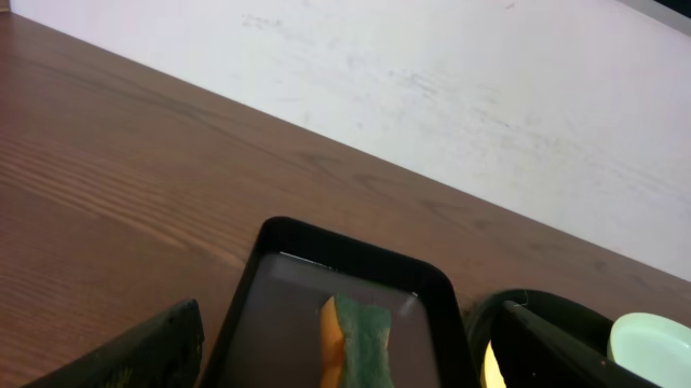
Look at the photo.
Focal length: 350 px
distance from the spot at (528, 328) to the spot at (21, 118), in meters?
0.485

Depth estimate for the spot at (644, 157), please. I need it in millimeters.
610

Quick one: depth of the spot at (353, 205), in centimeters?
46.6

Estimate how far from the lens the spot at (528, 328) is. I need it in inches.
3.1

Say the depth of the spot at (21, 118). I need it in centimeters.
35.9

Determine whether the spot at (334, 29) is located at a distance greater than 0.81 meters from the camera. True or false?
false

